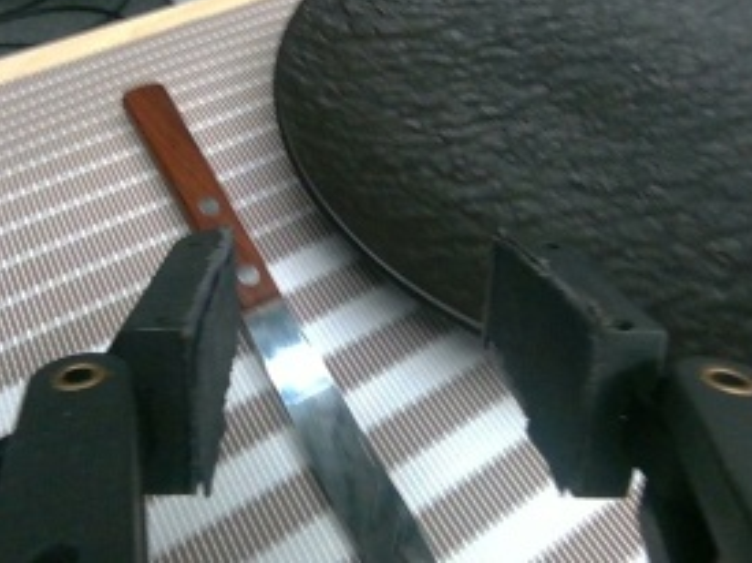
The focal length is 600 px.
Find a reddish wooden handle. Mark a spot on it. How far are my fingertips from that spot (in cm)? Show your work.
Where the fingertips would meet: pixel (362, 274), depth ≈ 11.4 cm
Reddish wooden handle: pixel (149, 105), depth ≈ 20.5 cm
Ahead = object depth - fingertip depth = 20.5 - 11.4 = 9.1 cm
Right of the fingertips ≈ -6.6 cm
Down from the fingertips ≈ -5.3 cm
Distance = sqrt(ahead^2 + right^2 + down^2) = sqrt(9.1^2 + (-6.6)^2 + (-5.3)^2) = 12.4 cm
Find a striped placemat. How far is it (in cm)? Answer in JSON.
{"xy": [23, 225], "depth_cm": 18.2}
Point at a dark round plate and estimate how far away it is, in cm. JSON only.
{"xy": [551, 83], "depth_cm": 21.7}
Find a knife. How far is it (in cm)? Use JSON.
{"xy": [365, 501], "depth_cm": 14.2}
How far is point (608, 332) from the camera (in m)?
0.070
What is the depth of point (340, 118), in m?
0.191
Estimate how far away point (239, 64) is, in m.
0.234
